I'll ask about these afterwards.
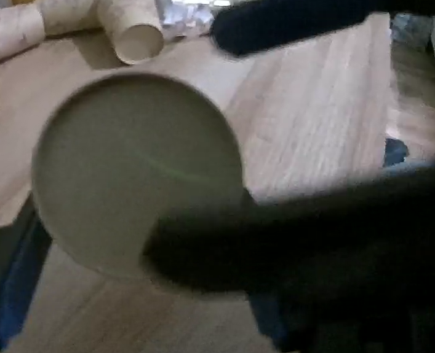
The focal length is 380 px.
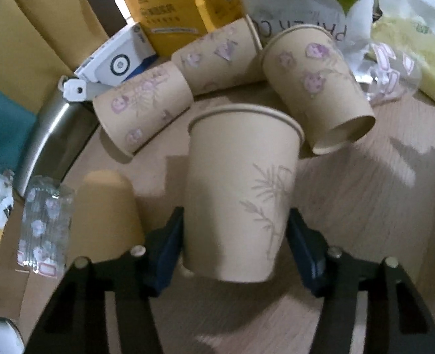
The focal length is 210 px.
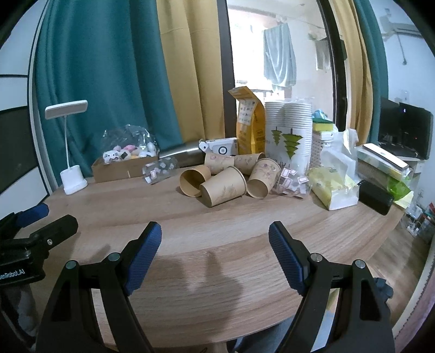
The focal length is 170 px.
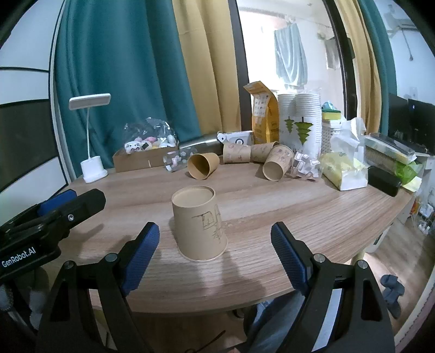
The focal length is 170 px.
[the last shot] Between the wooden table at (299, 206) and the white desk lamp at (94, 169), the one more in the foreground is the wooden table.
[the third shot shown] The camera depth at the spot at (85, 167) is 0.535 m.
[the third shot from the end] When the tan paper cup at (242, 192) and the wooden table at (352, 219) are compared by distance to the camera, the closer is the tan paper cup.
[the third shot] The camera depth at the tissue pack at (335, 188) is 0.281 m.
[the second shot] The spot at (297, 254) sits 0.088 m from the camera.
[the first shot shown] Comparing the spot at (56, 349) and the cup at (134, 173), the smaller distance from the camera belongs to the cup at (134, 173).
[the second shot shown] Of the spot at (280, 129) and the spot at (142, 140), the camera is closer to the spot at (280, 129).
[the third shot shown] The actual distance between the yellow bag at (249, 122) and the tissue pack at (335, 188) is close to 0.315 m.
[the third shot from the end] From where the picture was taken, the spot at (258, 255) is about 0.087 m away.
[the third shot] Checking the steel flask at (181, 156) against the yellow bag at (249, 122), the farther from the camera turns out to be the steel flask.
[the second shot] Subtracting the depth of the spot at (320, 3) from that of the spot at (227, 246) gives -0.023 m.
